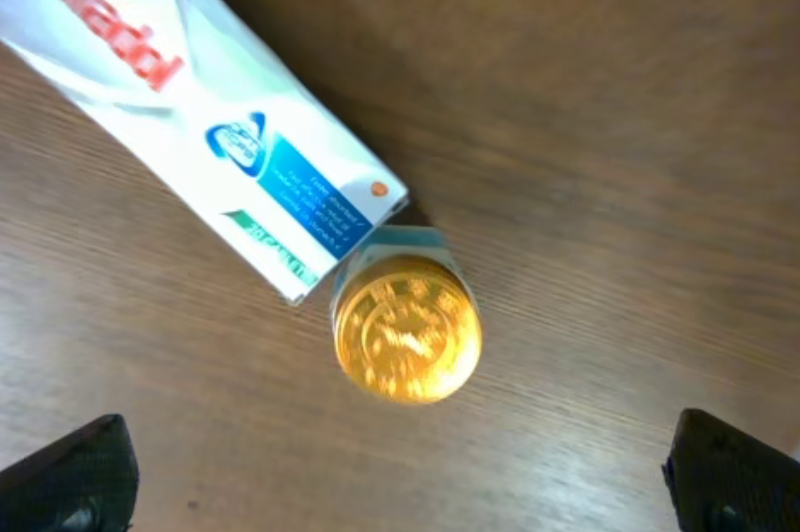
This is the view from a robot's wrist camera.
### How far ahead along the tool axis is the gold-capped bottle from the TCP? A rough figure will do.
5cm.

